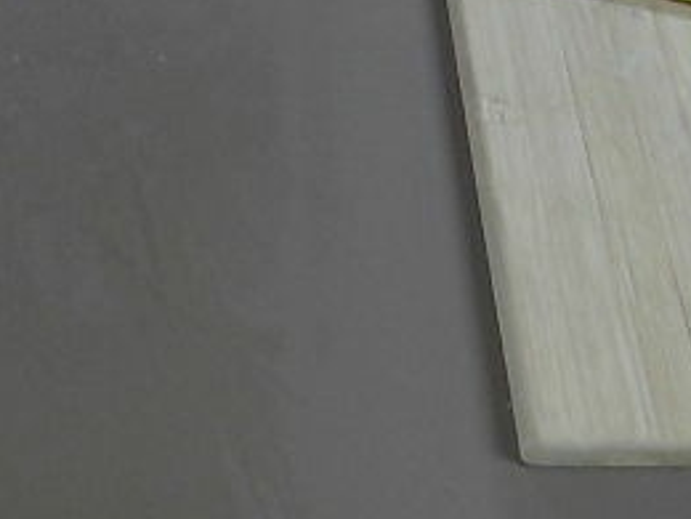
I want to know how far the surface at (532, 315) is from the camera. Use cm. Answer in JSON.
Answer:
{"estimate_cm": 43.1}
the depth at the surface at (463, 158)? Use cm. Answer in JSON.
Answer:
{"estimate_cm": 49.1}
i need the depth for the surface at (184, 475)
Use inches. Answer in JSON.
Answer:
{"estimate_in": 15.6}
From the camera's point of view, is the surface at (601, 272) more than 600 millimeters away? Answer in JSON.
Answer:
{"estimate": false}
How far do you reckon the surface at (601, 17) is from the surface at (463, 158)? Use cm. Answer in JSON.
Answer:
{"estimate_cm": 9.5}
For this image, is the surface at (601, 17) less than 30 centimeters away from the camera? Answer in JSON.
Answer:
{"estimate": false}
